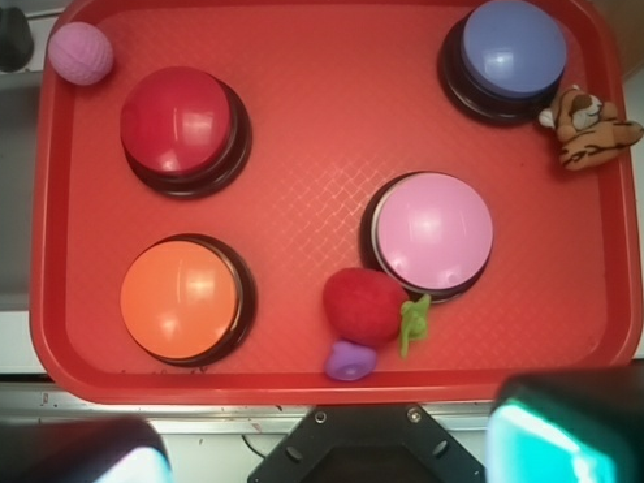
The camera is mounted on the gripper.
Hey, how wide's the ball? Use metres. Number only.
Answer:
0.042
